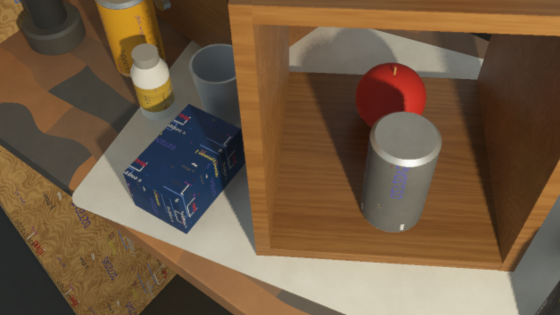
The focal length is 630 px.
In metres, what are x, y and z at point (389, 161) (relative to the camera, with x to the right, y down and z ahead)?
(0.099, 0.004, 0.566)

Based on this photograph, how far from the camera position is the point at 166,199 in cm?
64.0

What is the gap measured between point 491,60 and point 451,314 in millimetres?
299

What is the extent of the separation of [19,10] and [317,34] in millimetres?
417

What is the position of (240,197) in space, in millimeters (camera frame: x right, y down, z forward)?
(-45, 45, 707)

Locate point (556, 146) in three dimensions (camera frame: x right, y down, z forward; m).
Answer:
(0.222, -0.008, 0.503)

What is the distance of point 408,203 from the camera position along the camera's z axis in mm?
611

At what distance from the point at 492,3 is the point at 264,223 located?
304 mm

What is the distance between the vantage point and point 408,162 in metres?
0.562

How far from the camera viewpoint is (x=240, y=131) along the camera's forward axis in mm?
688

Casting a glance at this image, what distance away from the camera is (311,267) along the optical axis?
650mm

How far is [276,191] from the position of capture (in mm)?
687

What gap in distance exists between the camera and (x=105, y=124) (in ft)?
2.561

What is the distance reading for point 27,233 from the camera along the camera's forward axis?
3.639ft

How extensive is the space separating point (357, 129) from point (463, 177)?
0.442ft

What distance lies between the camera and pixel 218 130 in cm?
68.6
